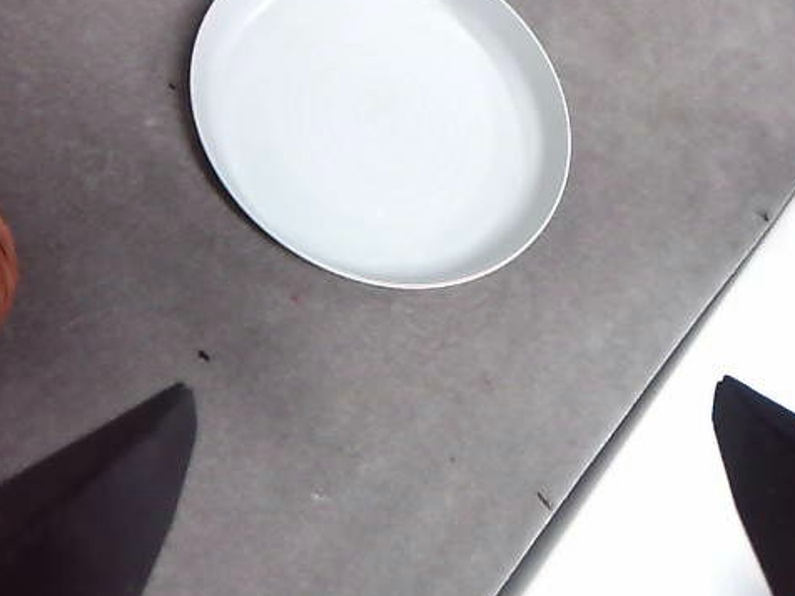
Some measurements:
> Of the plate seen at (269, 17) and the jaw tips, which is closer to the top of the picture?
The plate seen at (269, 17)
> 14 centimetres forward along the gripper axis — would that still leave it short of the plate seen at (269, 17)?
Yes
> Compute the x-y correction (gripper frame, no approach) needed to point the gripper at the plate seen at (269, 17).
Left by 0.091 metres, then up by 0.033 metres
